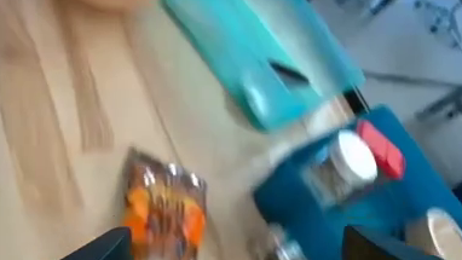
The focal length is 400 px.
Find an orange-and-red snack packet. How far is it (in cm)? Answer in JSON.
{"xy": [165, 224], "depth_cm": 30.4}
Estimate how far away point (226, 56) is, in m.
0.446
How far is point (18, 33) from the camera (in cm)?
34.5
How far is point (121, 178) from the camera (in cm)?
33.0
